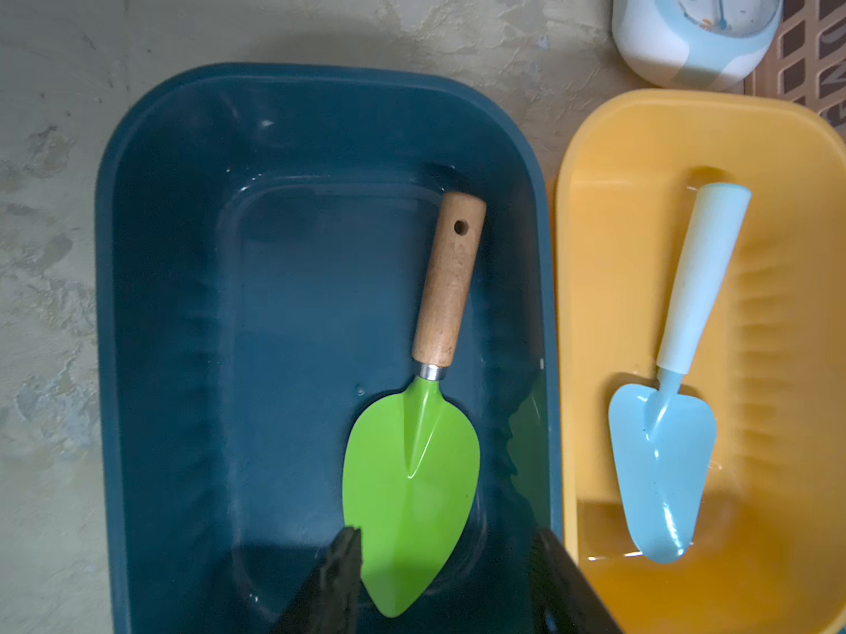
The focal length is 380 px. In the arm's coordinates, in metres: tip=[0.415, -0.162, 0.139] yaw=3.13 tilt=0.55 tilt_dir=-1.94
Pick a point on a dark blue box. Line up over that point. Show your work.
Dark blue box: pixel (159, 295)
Spot straight below the gripper: (412, 443)
Gap right in the image ≈ -0.104 m
Gap up in the image ≈ 0.067 m
Image right, in the arm's axes = (cos(yaw), sin(yaw)) = (cos(3.13), sin(3.13)) = (-1.000, 0.012)
Image up, in the arm's axes = (-sin(yaw), cos(yaw)) = (-0.012, -1.000)
Move = gap right · image right + gap up · image up = -0.104 · (-1.000, 0.012) + 0.067 · (-0.012, -1.000) = (0.103, -0.068) m
New position = tip + move = (0.415, -0.162) + (0.103, -0.068) = (0.518, -0.230) m
Distance to move = √(0.103² + (-0.068)²) = 0.123 m
Lined up to begin with (within 0.02 m)? 0.123 ≥ 0.02, so no
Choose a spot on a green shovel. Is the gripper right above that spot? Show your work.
Green shovel: pixel (413, 471)
Spot straight below the gripper: (412, 443)
Gap right in the image ≈ 0.000 m
Gap up in the image ≈ -0.014 m
Image right, in the arm's axes = (cos(yaw), sin(yaw)) = (cos(3.13), sin(3.13)) = (-1.000, 0.012)
Image up, in the arm's axes = (-sin(yaw), cos(yaw)) = (-0.012, -1.000)
Move = gap right · image right + gap up · image up = 0.000 · (-1.000, 0.012) + (-0.014) · (-0.012, -1.000) = (0.000, 0.014) m
New position = tip + move = (0.415, -0.162) + (0.000, 0.014) = (0.415, -0.148) m
Distance to move = √(0.000² + 0.014²) = 0.014 m
Lined up (within 0.02 m)? 0.014 < 0.02, so yes
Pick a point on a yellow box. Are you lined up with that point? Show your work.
Yellow box: pixel (807, 353)
Spot straight below the gripper: (412, 443)
Gap right in the image ≈ 0.214 m
Gap up in the image ≈ 0.041 m
Image right, in the arm's axes = (cos(yaw), sin(yaw)) = (cos(3.13), sin(3.13)) = (-1.000, 0.012)
Image up, in the arm's axes = (-sin(yaw), cos(yaw)) = (-0.012, -1.000)
Move = gap right · image right + gap up · image up = 0.214 · (-1.000, 0.012) + 0.041 · (-0.012, -1.000) = (-0.214, -0.038) m
New position = tip + move = (0.415, -0.162) + (-0.214, -0.038) = (0.201, -0.200) m
Distance to move = √((-0.214)² + (-0.038)²) = 0.217 m
Lined up (within 0.02 m)? 0.217 ≥ 0.02, so no
